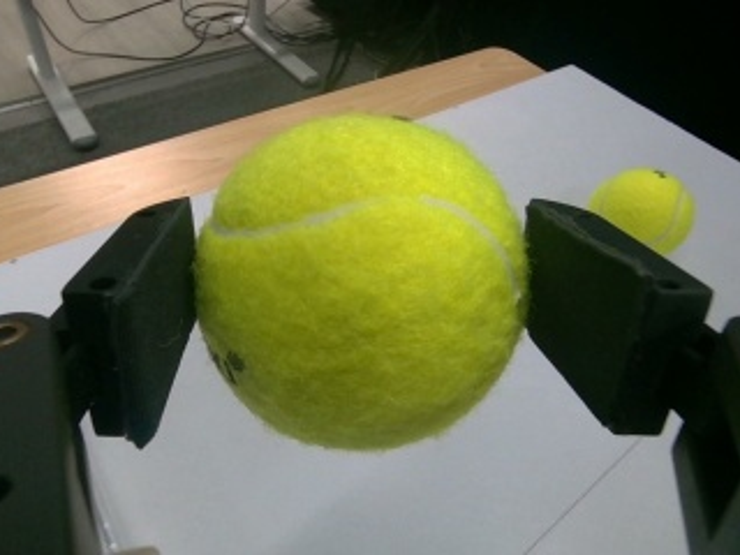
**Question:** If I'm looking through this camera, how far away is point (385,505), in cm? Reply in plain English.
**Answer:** The range from the camera to point (385,505) is 24.3 centimeters.

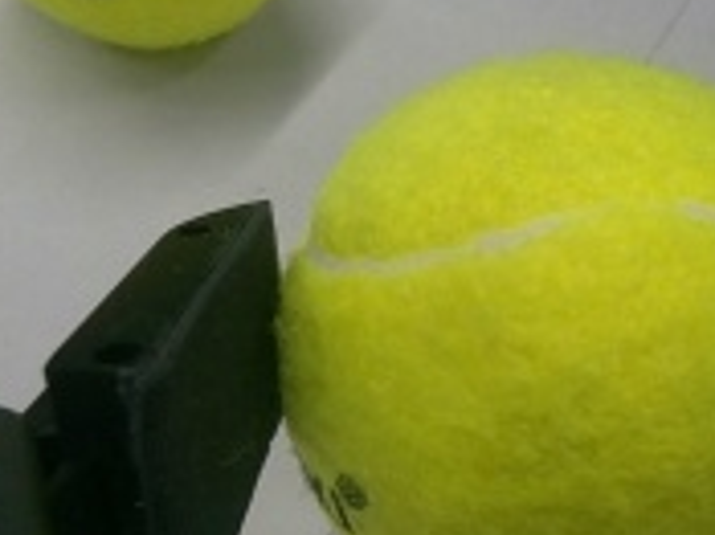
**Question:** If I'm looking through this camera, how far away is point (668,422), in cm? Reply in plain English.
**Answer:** The range from the camera to point (668,422) is 6.4 centimeters.

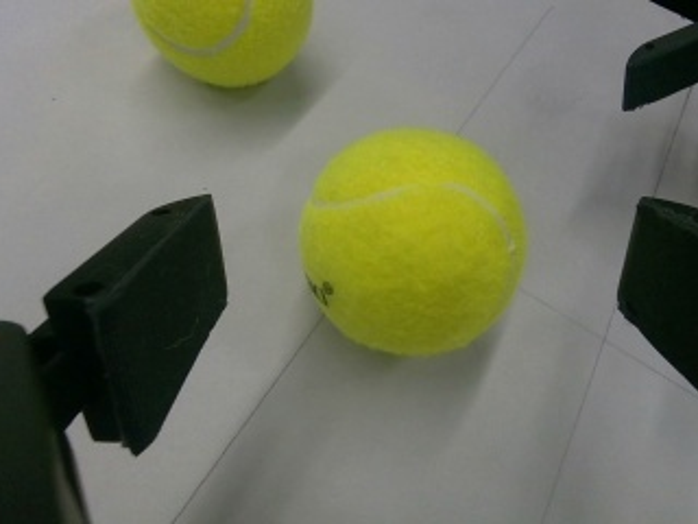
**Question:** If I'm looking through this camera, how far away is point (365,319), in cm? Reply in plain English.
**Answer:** The range from the camera to point (365,319) is 12.2 centimeters.

